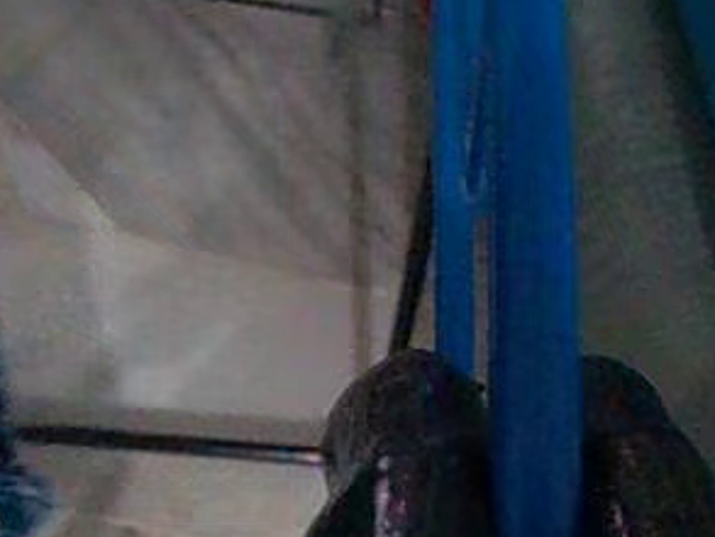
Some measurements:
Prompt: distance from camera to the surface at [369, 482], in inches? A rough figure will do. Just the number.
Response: 3

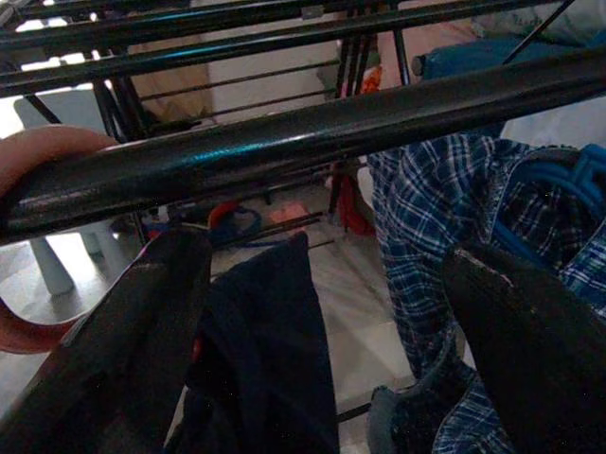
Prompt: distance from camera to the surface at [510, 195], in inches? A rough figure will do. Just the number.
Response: 9

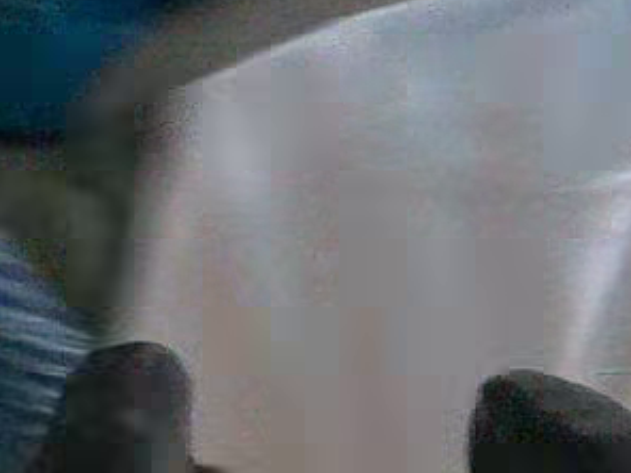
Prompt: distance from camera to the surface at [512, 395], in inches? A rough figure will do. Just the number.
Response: 4

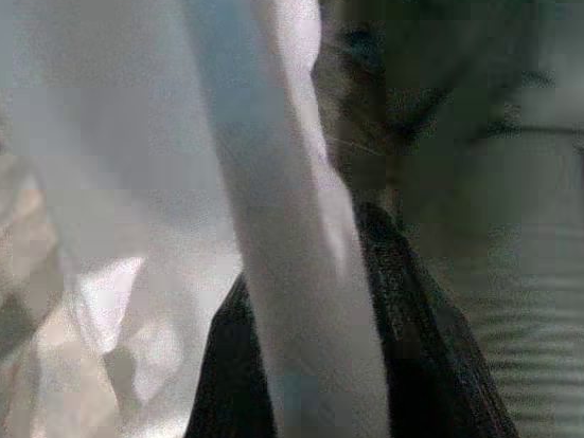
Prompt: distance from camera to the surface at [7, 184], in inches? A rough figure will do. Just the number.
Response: 28

